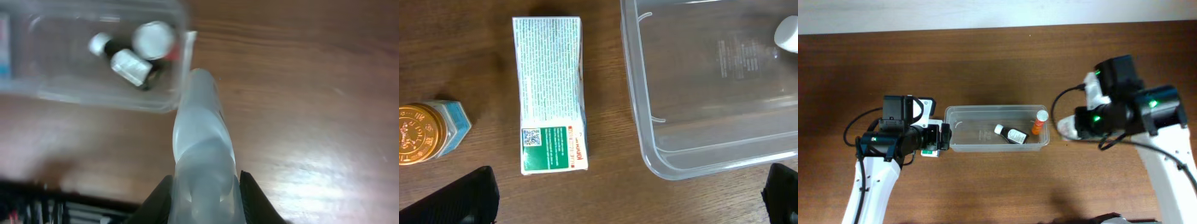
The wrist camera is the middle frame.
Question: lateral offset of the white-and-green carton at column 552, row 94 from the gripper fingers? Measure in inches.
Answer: Approximately 2.4in to the left.

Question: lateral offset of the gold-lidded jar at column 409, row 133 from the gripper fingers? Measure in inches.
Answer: Approximately 5.6in to the left.

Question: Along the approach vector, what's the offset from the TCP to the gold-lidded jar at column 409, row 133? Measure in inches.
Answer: Something like 2.8in.

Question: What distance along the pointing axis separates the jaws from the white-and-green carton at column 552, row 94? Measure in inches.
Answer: About 4.5in along the axis.

